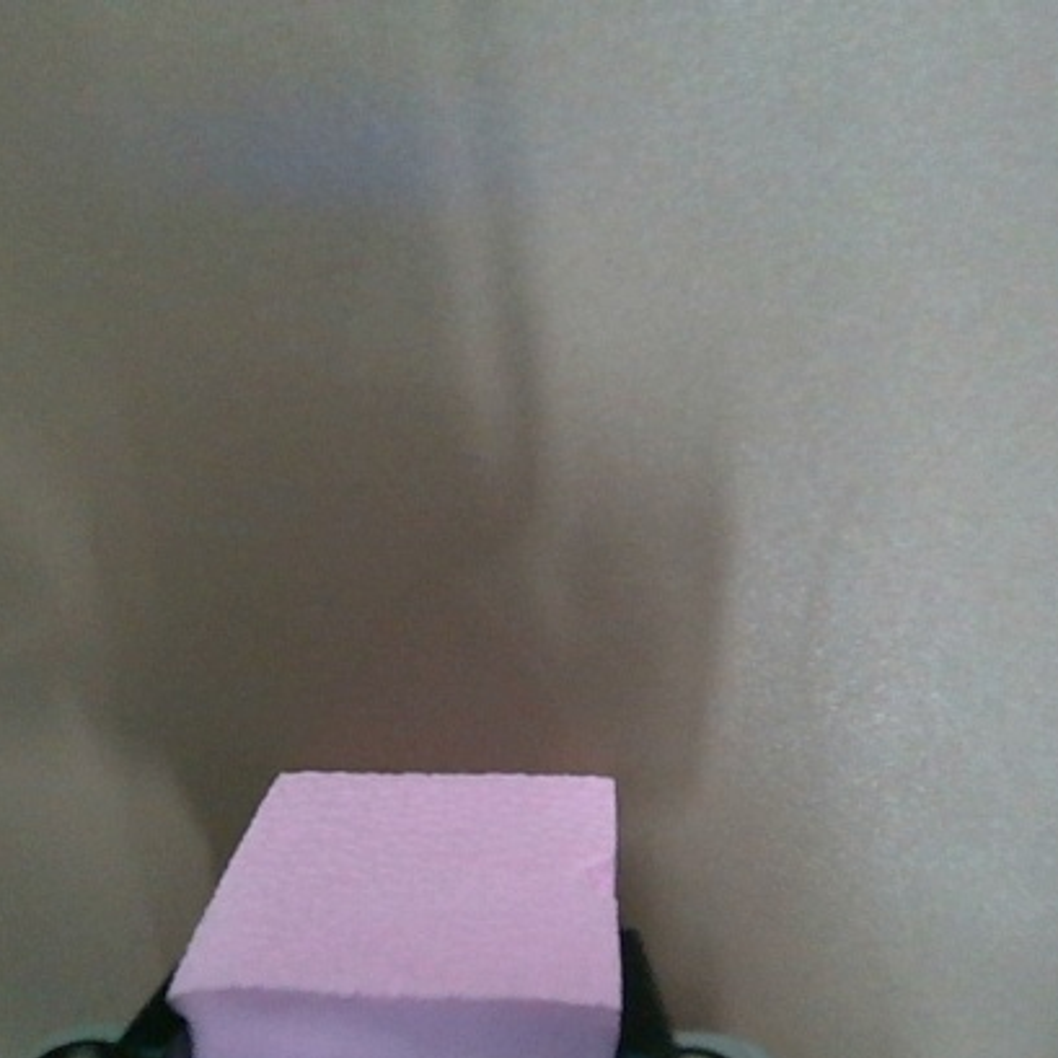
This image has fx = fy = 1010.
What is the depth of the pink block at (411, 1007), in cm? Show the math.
Actual span ≈ 5.3 cm
Edge pixels: (177, 1007), (616, 1007)
Apparent span = 616 - 177 = 439 px
Depth = focal length * actual span / apparent span = 1010 * 5.3 / 439 = 12.2 cm
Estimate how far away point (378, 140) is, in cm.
14.4
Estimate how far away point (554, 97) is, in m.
0.140
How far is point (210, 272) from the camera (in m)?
0.151
